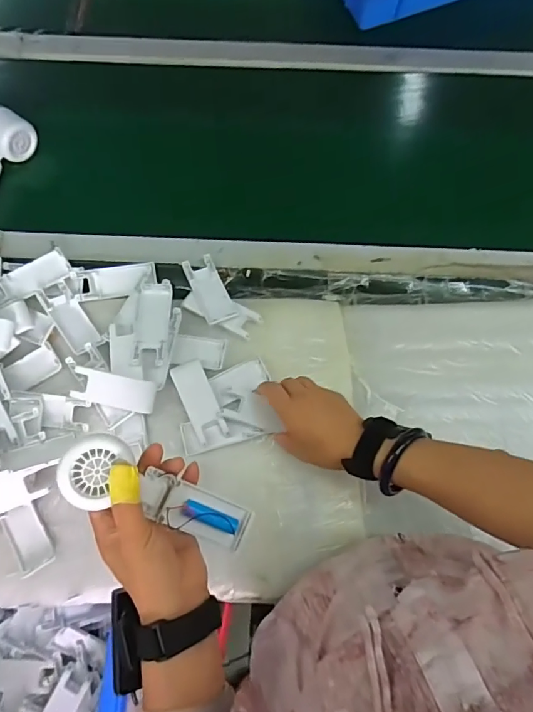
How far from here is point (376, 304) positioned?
61.1 cm

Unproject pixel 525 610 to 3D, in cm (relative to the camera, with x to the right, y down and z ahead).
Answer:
(14.3, 14.0, 25.7)

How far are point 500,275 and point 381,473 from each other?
1.155 ft

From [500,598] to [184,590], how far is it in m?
0.21

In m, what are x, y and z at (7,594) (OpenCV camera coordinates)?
(-0.282, 0.259, 0.507)

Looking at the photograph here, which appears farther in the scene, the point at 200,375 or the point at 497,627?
the point at 200,375

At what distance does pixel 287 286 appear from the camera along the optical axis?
24.57 inches

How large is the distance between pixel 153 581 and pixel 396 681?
175mm

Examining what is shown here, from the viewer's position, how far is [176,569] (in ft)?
1.15

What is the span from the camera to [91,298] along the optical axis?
60.4cm

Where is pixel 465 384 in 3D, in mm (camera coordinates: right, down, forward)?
(251, 35, 588)

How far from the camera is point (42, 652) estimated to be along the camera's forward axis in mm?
621

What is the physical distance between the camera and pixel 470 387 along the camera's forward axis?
0.59 m

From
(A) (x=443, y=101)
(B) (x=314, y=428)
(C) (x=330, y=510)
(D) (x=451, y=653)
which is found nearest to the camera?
(D) (x=451, y=653)

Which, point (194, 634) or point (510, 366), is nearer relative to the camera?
point (194, 634)

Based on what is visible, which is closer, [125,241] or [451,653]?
[451,653]

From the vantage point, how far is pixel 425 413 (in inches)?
23.02

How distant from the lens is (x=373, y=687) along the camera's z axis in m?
0.25

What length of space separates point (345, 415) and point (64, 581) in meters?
0.36

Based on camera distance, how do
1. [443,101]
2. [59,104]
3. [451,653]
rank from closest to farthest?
[451,653] < [59,104] < [443,101]

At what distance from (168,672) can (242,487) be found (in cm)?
24.6

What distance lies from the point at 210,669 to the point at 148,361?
0.33 m

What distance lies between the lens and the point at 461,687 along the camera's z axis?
238 millimetres
